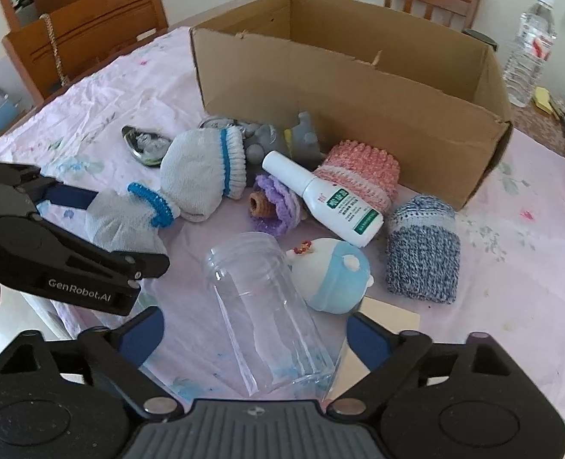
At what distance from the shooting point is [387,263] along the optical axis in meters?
0.21

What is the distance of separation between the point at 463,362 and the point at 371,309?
11.3 centimetres

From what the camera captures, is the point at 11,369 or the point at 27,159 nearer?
the point at 11,369

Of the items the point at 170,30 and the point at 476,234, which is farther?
the point at 170,30

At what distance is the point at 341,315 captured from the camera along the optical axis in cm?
20.5

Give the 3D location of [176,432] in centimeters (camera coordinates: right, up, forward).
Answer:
(-1.8, -3.6, 4.6)

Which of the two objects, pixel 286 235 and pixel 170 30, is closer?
pixel 286 235

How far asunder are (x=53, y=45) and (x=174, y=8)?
4.839ft

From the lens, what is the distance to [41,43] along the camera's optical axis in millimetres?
415

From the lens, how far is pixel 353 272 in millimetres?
178

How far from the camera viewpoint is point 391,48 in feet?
1.20

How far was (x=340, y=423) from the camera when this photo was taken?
53 millimetres

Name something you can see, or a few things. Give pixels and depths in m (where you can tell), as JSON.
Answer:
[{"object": "lotion bottle", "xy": [322, 198], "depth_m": 0.206}, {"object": "plastic jar", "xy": [266, 310]}]

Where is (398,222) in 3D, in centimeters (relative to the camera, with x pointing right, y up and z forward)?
(8.0, 0.5, 21.1)

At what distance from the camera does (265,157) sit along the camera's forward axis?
0.746 feet

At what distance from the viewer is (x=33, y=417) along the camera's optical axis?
0.04 m

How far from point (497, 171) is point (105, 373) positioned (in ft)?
1.27

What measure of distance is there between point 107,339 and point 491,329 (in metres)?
0.24
